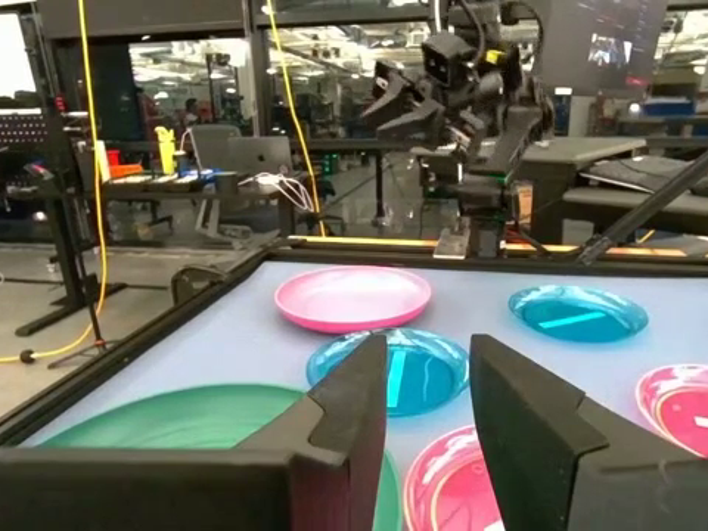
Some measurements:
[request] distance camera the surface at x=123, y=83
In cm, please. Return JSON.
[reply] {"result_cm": 329.2}
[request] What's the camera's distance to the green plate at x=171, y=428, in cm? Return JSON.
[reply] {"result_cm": 35.5}
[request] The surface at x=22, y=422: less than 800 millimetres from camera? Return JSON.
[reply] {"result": true}
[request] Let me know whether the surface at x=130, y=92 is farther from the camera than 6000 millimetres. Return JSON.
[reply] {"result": false}
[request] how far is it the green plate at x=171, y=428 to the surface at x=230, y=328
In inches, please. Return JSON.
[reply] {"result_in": 8.6}
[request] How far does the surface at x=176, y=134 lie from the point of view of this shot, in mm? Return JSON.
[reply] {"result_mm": 2564}
